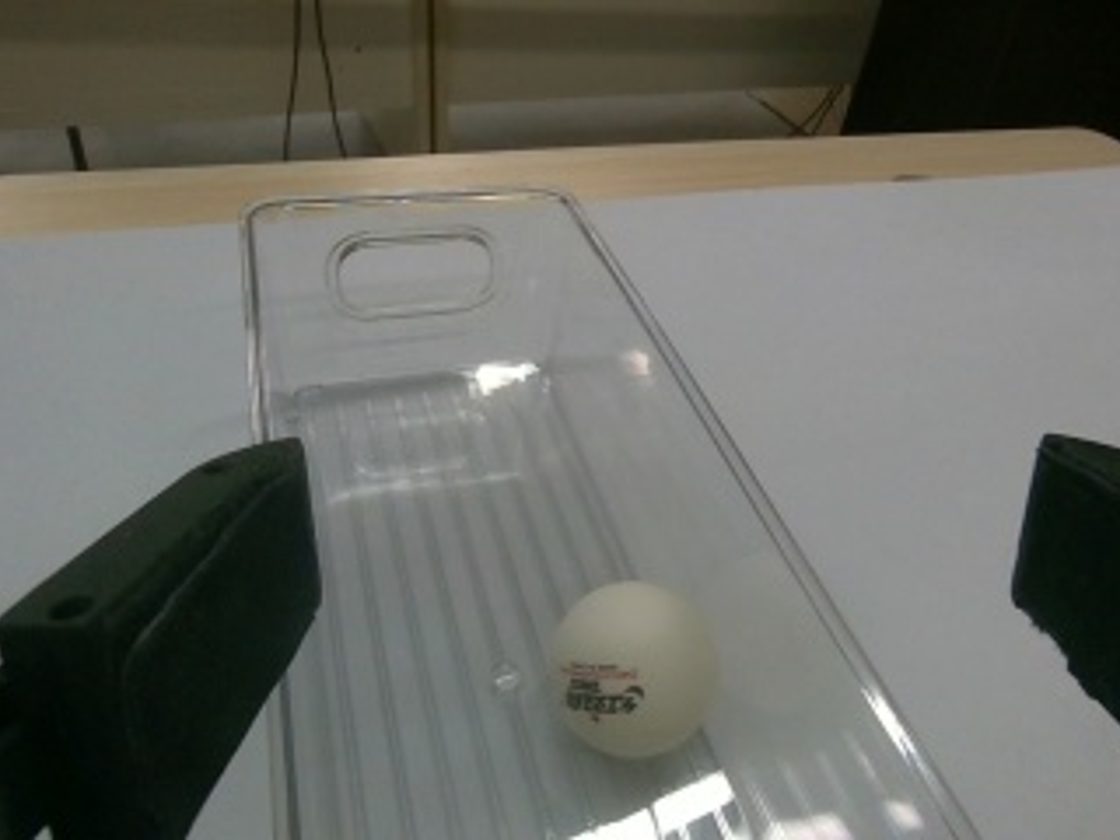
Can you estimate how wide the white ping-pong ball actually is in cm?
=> 3.6 cm
